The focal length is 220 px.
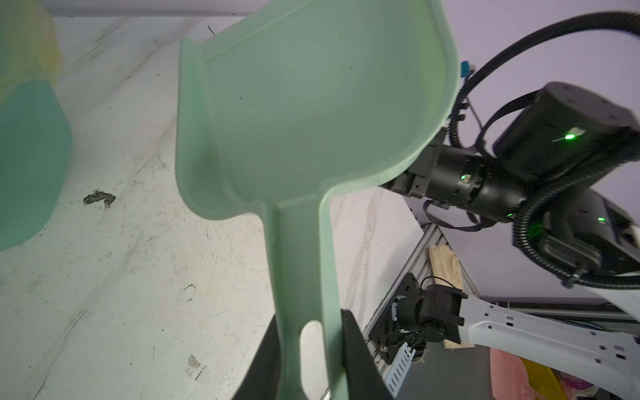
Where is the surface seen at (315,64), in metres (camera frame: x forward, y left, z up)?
(0.132, -0.001, 0.072)

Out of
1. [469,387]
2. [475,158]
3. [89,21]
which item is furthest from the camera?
[469,387]

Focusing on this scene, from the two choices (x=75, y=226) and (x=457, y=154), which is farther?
(x=75, y=226)

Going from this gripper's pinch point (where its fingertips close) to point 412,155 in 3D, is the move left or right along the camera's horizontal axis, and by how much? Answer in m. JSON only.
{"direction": "right", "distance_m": 0.037}

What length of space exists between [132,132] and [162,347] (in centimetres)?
29.6

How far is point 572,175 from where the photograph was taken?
186 mm

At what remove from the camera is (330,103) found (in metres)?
0.127

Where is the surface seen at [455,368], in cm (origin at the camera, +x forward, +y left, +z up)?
(55.9, -35.3, -39.9)

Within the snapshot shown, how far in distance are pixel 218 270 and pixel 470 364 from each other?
680mm

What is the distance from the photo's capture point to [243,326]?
35.1 cm

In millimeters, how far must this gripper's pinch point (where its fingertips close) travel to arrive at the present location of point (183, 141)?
116

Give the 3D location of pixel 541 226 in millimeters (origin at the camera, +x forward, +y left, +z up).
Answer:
(207, -209, -25)

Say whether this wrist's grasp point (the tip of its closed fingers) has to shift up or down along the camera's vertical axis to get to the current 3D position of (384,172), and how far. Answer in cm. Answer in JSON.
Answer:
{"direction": "up", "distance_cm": 5.9}

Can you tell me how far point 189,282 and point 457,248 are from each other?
0.741m

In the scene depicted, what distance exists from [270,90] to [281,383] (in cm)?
13.6

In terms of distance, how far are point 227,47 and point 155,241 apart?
0.289 metres

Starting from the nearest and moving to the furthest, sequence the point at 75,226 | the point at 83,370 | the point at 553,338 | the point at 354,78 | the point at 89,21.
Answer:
the point at 354,78 → the point at 83,370 → the point at 75,226 → the point at 553,338 → the point at 89,21

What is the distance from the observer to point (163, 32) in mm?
427

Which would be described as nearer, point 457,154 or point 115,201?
point 457,154

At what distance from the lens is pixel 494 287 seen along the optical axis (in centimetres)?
69.5

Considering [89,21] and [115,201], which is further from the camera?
[89,21]

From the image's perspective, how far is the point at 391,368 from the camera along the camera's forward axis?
46.6cm

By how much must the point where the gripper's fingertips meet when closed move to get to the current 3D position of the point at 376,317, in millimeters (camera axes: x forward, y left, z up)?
(392, -135, -192)

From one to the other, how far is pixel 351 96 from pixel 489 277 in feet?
2.684

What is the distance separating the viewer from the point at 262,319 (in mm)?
368

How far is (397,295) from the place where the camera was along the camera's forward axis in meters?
0.525

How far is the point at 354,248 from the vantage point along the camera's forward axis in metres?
0.512
